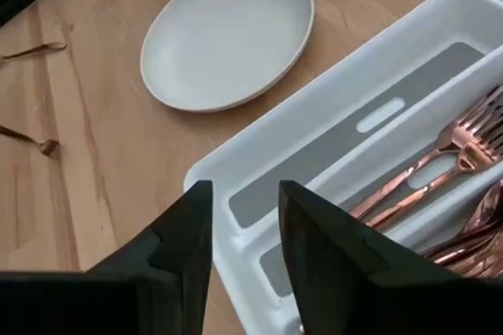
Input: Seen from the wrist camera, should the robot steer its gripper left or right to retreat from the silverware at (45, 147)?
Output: right
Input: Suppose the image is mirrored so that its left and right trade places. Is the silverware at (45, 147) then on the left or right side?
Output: right
